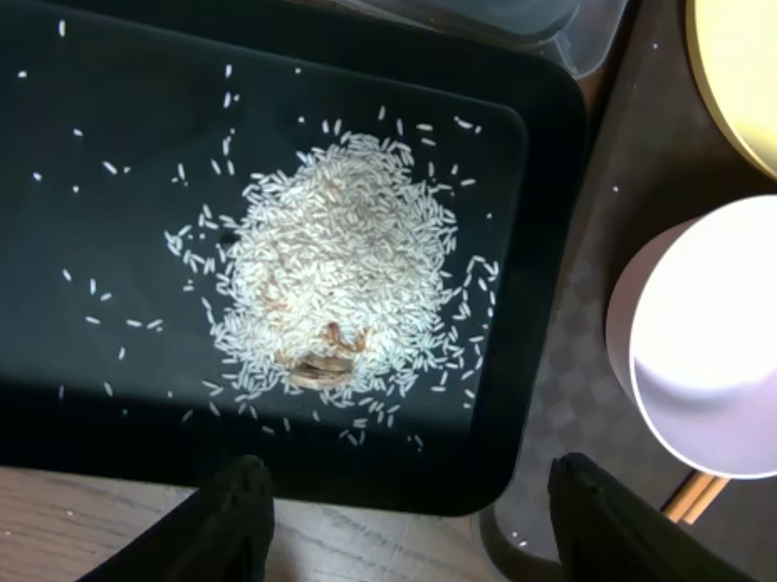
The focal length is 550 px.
For a straight-on approach to the black tray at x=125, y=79, what lateral and vertical repositioning does the gripper need first in inches? Spell it out.
Answer:
left: five inches; up: two inches
For pointing straight at the chopstick at x=702, y=497, is the needed shift up or down in the camera frame?
Answer:
down
From where this photo was taken, how far away is the chopstick at x=702, y=497 in inches? Spell it out.
Answer:
eleven inches
Robot self-check: advance 2.8 inches in gripper direction; still short of the black tray? (Y/N)
Answer:
Y
Does the end effector need a leftward or rightward shift to align with the chopstick at x=702, y=497?
Answer:
right
